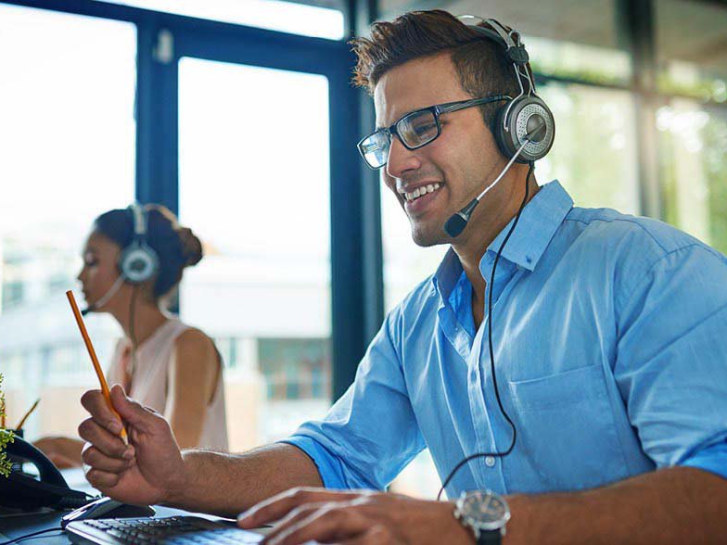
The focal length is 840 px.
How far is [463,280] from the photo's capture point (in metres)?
1.46

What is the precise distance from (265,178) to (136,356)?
1.03 m

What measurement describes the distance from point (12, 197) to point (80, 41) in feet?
2.03

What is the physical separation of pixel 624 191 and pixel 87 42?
2.45m

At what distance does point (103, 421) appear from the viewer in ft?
3.81

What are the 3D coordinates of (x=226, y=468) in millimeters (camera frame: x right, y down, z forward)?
(-209, 299, 1282)

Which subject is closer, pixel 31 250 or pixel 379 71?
pixel 379 71

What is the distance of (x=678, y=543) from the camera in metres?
0.88

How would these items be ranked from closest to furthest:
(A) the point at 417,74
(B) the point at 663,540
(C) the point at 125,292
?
1. (B) the point at 663,540
2. (A) the point at 417,74
3. (C) the point at 125,292

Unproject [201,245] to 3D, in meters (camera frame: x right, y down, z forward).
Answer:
(-0.54, -0.09, 2.81)

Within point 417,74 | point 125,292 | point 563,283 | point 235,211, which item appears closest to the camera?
point 563,283

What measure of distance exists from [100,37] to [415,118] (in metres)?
2.02

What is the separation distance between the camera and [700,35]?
4074 millimetres

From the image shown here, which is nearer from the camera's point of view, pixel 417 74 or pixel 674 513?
pixel 674 513

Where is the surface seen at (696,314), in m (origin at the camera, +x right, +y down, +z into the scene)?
(0.40, 0.05, 1.01)

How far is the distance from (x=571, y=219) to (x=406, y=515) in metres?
0.66

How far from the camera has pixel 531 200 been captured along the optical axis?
1338mm

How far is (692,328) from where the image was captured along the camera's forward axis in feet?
3.28

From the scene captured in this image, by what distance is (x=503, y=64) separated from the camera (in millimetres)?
1494

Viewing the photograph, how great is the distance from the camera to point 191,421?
2.40m

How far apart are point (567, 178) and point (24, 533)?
3.16 m

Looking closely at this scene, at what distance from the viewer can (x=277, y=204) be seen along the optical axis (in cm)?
341

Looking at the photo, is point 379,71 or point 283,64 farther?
point 283,64
